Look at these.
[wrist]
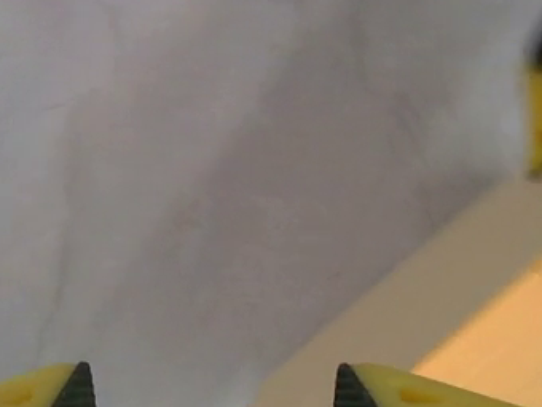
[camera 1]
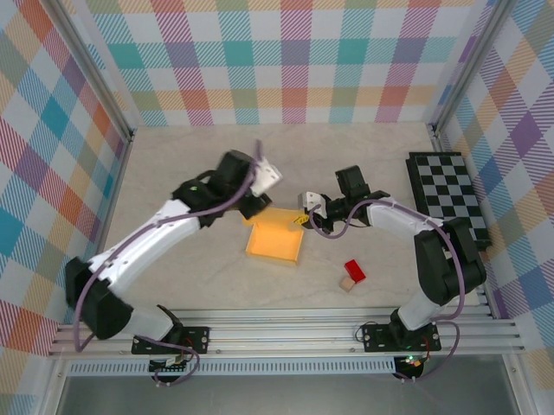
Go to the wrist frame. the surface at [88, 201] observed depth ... 35cm
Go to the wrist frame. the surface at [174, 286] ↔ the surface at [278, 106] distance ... 11cm
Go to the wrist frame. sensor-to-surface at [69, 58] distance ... 37cm
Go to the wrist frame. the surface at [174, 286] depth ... 33cm
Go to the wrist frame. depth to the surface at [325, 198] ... 33cm
